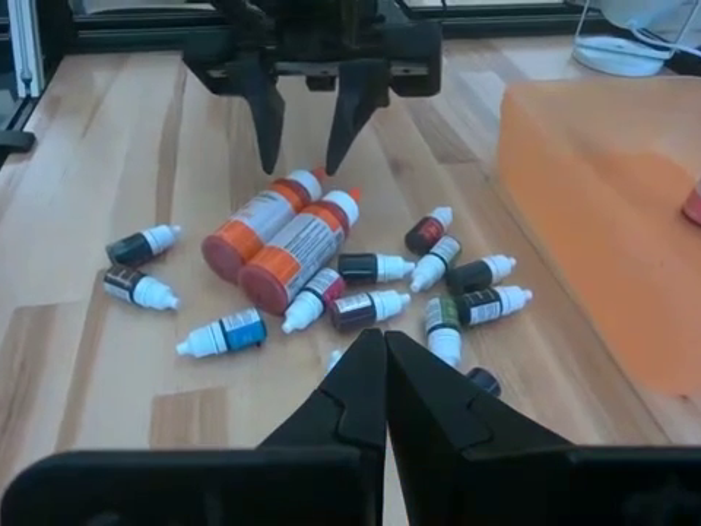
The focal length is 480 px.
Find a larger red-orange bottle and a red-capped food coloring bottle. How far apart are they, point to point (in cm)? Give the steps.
Larger red-orange bottle: at (234, 243), depth ~ 28.4 cm
Red-capped food coloring bottle: at (279, 271), depth ~ 26.9 cm
Difference in the image plane ~ 3.3 cm
Depth difference = 28.4 - 26.9 = 1.5 cm
Distance = sqrt(difference in the image plane**2 + depth difference**2) = sqrt(3.3**2 + 1.5**2) = 3.6 cm
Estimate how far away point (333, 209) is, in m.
0.31
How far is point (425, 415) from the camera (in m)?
0.07
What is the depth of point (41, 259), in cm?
31.6
